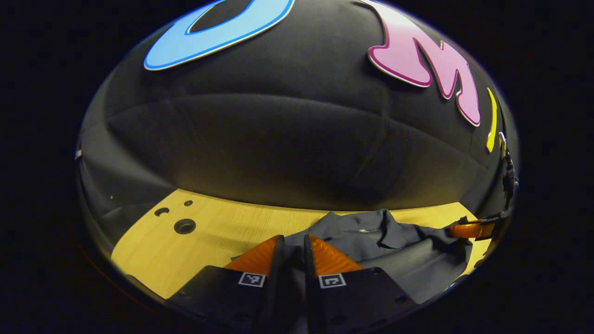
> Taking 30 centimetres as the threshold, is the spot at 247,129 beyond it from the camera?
no
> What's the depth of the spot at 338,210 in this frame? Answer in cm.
32.3
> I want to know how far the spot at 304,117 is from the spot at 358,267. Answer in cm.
19.4
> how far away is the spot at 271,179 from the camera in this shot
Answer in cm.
26.4
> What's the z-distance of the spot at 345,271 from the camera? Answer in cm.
7.0
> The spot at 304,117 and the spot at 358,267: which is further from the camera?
spot at 304,117
